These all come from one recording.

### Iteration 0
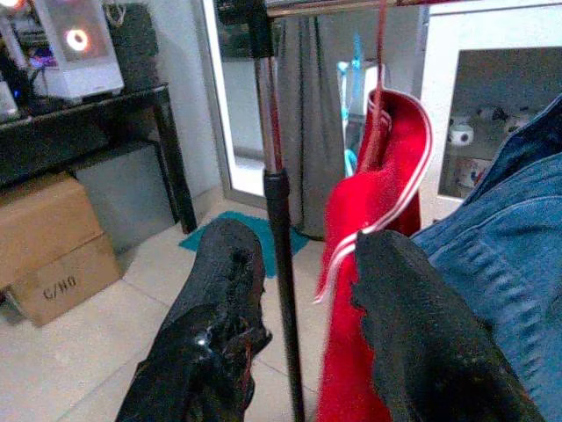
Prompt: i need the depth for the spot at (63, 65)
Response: 102.6 cm

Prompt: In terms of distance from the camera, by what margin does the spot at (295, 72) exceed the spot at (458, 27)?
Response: 43.4 cm

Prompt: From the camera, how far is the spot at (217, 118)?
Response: 158.4 cm

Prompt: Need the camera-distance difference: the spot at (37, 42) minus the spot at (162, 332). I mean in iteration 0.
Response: 100.0 cm


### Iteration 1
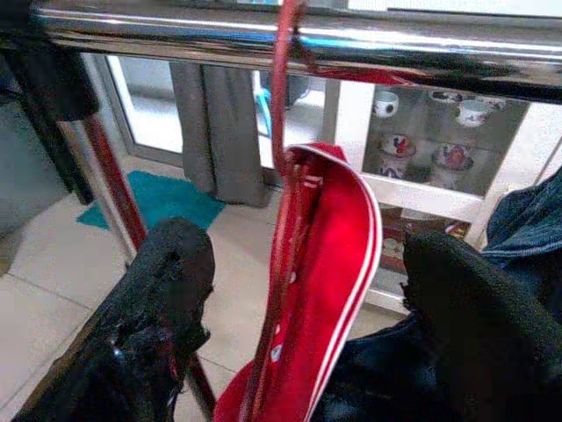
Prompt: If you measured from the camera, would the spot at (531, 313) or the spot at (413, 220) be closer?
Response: the spot at (531, 313)

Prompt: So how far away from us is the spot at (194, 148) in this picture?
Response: 107.4 cm

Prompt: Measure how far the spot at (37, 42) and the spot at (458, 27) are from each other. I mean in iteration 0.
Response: 116.8 cm

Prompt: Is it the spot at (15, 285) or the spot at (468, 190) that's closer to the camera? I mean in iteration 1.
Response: the spot at (468, 190)

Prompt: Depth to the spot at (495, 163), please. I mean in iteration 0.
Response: 28.1 cm

